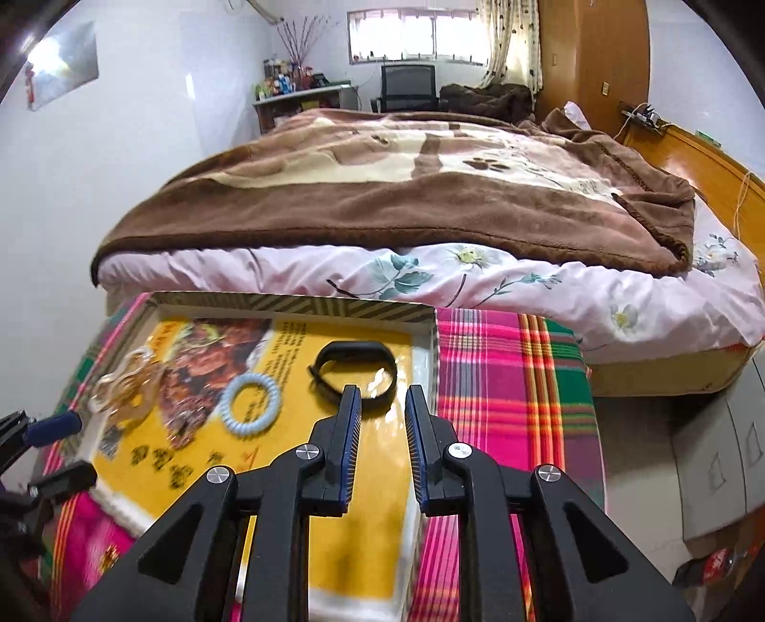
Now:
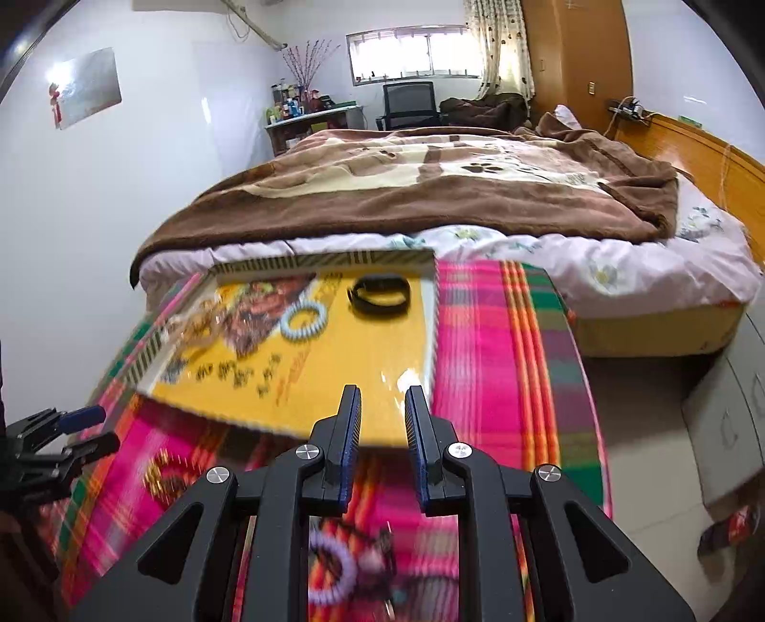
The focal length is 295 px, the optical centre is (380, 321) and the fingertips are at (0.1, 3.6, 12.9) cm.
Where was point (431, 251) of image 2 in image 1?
[430, 307]
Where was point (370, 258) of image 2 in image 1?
[343, 309]
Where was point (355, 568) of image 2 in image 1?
out of view
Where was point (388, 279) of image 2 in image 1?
[365, 349]
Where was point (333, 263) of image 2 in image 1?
[294, 310]
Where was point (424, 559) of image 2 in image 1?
out of view
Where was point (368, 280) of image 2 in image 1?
[338, 350]
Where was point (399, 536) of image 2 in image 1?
out of view
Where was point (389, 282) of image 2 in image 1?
[366, 355]
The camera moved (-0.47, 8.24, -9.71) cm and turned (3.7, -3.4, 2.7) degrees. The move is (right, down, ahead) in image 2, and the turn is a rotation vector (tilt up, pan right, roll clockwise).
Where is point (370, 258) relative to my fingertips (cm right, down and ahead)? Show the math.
Match in image 1: (343, 309)
Lens distortion: small
Without the rotation = (343, 309) rotated by (-3.7, 3.4, -2.7) degrees = (361, 329)
Shift in y = 329 - 258 = 71 px
Pixels from centre = 329 - 321 = 8 px
Depth = (focal length × move down - pixels from centre × move ahead) / shift = (295 × 8.24 - 8 × (-9.71)) / 71 = (2430.8 - (-77.68)) / 71 = 2508.48 / 71 = 35.3 cm
Right of the camera = (x - centre x) × depth / focal length = (370 - 380) × 35.3 / 295 = -1.2 cm
Down from the camera = (y - centre y) × depth / focal length = (258 - 321) × 35.3 / 295 = -7.5 cm
Offset = (right, down, depth) - fingertips = (-1.2, -7.5, 35.3) - (0.1, 3.6, 12.9) = (-1.3, -11.1, 22.4) cm
Between the fingers? no
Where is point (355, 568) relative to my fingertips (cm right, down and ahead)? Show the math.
Match in image 1: out of view, so can't triangulate
Estimated depth ≈ 13.0 cm
Right of the camera ≈ -1.5 cm
Down from the camera ≈ 14.8 cm
Offset = (right, down, depth) - fingertips = (-1.5, 14.8, 13.0) - (0.1, 3.6, 12.9) = (-1.6, 11.2, 0.1) cm
Between the fingers? no
